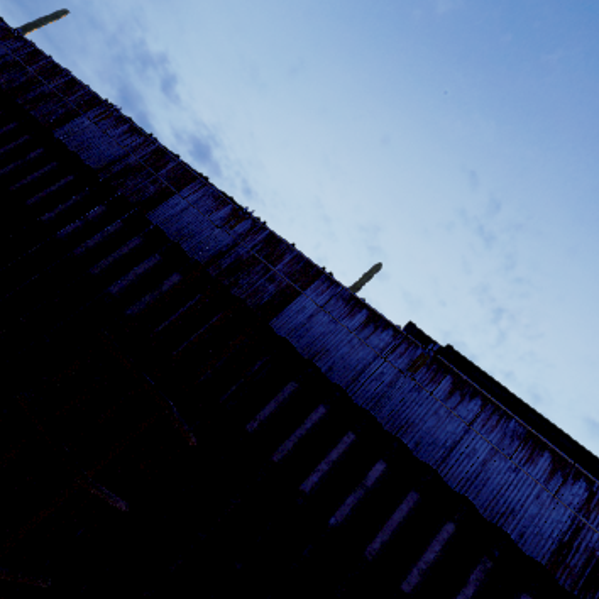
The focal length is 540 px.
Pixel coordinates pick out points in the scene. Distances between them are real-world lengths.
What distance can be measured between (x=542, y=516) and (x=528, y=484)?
1.58 ft

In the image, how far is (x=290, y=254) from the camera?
11.4 metres

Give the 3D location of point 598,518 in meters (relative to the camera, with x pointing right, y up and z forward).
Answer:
(4.64, -3.35, 8.54)

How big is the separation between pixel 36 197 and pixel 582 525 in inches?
404

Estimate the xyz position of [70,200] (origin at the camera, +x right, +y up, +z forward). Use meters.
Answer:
(-3.83, 1.71, 9.21)

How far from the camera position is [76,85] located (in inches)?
579

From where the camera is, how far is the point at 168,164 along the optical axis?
13.0m

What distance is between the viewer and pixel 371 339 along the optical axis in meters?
10.3

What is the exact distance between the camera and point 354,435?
22.8ft

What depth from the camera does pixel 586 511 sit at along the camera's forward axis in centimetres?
862

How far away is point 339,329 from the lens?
10482mm

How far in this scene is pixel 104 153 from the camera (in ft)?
43.5

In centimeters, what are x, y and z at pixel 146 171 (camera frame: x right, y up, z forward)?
(-365, 310, 1289)

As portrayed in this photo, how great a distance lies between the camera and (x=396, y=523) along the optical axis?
21.1ft

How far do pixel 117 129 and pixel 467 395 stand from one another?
34.5 feet

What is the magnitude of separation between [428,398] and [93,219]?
6.45 meters
